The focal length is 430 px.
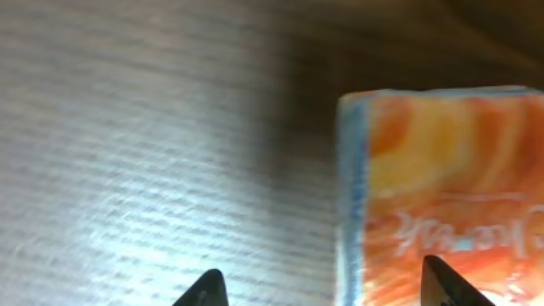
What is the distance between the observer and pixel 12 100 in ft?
0.397

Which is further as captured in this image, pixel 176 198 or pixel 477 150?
pixel 176 198

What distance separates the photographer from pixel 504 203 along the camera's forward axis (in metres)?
0.107

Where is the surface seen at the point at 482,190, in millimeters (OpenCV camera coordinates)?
(54, 10, 105)

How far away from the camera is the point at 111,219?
0.129m

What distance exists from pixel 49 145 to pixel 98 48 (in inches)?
1.20

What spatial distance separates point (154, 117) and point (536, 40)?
110 mm

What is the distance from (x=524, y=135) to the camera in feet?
0.342

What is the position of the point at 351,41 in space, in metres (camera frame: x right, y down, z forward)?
(0.022, -0.030, 0.116)

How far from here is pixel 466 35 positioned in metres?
0.115

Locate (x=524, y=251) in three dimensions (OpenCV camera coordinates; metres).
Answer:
(0.068, 0.026, 0.110)

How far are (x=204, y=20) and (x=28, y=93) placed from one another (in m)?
0.051

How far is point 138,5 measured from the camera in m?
0.115

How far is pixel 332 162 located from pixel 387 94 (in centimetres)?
2.8

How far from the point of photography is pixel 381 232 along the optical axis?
10.5 cm

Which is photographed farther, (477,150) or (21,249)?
(21,249)

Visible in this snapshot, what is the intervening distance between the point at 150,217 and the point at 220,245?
2.2 centimetres

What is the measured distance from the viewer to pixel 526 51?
0.115 m

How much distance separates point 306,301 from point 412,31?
8.6cm

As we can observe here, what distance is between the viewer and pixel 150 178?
0.126m

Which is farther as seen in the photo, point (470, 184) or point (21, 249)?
point (21, 249)
